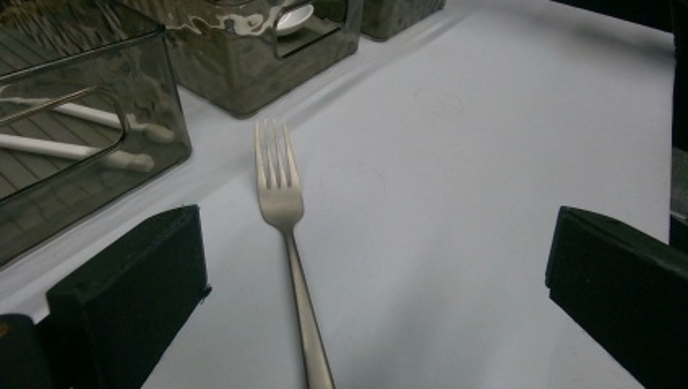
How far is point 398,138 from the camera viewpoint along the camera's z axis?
247 millimetres

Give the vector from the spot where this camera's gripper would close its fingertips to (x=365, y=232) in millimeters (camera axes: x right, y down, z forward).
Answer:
(2, 13, 78)

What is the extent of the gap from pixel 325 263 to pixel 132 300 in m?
0.116

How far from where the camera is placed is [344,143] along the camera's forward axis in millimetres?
238

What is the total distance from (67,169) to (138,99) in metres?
0.045

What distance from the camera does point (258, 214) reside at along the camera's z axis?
192 millimetres

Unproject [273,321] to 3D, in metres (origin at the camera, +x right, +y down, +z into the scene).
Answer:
(-0.031, 0.056, 0.154)

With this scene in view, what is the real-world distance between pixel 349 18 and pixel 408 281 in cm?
22.0

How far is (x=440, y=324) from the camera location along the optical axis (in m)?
0.161

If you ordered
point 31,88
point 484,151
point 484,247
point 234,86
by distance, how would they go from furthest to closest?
point 484,151 → point 234,86 → point 484,247 → point 31,88

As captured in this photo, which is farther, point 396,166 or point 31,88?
point 396,166

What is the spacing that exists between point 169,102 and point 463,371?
19.1cm

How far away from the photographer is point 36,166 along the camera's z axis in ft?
0.642

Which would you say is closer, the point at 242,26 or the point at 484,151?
the point at 242,26

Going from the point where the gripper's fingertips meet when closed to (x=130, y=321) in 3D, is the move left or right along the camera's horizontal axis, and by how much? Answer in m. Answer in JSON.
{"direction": "left", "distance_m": 0.049}

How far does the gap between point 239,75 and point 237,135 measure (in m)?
0.038

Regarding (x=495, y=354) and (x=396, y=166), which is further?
(x=396, y=166)

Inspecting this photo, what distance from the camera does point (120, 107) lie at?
0.163 meters

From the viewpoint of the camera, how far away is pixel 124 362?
0.063 metres

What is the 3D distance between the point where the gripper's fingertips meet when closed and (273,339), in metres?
0.076

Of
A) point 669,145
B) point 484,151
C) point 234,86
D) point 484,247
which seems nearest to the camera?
point 484,247

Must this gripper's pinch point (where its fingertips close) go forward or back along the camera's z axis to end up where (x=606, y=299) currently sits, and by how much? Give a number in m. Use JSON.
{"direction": "back", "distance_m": 0.047}

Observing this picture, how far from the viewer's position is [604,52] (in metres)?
0.377

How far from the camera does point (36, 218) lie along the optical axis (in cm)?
15.8

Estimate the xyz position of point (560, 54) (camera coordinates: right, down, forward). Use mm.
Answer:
(225, -146, 363)

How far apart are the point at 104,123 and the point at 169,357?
0.161 meters

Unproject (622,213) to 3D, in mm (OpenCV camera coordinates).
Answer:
(175, 12, 220)
